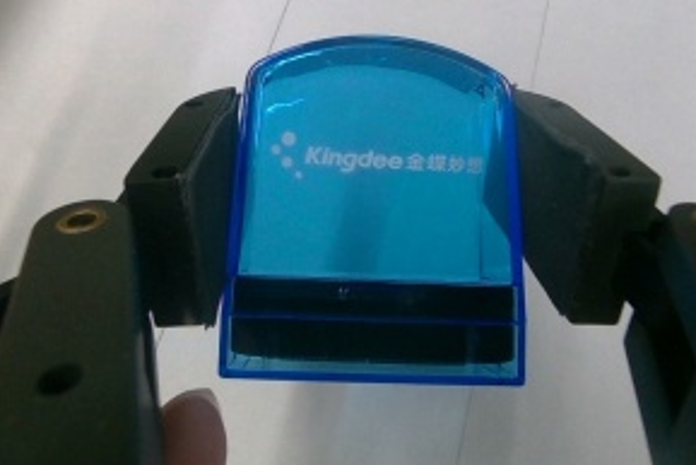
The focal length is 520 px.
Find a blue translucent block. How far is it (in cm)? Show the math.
Pixel: (374, 285)
Edges: (371, 378), (381, 36)
Size in pixels = √((381 - 371)² + (378 - 36)²) = 342 px
Real size ≈ 6.4 cm
Distance from the camera = focal length × real size / size in pixels = 520 × 6.4 / 342 = 9.7 cm
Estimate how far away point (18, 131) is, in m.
0.180
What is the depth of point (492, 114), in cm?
10.0
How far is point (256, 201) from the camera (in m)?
0.096
